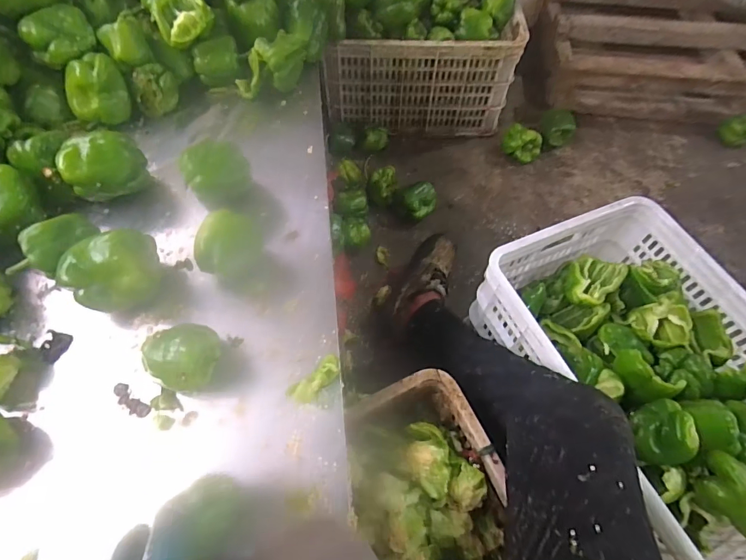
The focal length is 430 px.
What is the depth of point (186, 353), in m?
0.46
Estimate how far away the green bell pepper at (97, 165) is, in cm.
61.5
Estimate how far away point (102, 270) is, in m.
0.49
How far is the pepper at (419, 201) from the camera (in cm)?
110.4
